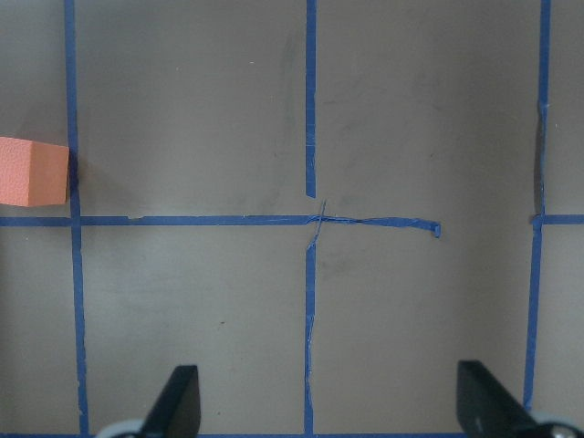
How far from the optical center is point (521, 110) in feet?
1.40

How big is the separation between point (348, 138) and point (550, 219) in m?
0.23

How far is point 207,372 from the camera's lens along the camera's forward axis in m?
0.45

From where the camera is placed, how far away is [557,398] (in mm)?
456

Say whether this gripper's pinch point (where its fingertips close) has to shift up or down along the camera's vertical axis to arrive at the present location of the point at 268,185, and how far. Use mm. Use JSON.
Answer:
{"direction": "up", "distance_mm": 93}

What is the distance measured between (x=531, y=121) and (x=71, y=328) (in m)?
0.52

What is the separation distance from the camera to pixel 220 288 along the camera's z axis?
442 mm

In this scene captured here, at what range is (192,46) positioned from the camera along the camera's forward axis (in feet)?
1.37

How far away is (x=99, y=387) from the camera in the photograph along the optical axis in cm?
45.2

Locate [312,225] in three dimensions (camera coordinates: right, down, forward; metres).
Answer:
(0.020, 0.006, 0.436)

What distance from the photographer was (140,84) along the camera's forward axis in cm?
42.1

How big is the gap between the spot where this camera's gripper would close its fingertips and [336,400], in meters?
0.33

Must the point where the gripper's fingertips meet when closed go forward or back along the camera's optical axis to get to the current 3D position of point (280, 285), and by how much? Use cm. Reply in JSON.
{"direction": "forward", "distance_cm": 28.2}

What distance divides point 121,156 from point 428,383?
0.40 m

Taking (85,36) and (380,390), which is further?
(380,390)

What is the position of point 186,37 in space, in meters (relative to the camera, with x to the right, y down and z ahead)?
(-0.105, -0.180, 0.416)

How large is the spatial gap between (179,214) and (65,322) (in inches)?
6.60

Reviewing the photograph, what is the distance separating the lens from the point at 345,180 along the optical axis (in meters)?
0.43

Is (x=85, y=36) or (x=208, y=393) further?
(x=208, y=393)

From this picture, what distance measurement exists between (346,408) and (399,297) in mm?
133

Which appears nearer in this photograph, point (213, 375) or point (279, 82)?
point (279, 82)

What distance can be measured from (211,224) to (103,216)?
0.362 feet

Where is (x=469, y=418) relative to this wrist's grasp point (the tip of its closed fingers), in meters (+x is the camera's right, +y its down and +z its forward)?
(0.044, 0.006, -0.025)

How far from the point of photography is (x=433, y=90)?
0.42 m

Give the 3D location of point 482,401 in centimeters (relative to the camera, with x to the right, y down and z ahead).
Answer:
(5.6, 5.4, 12.6)
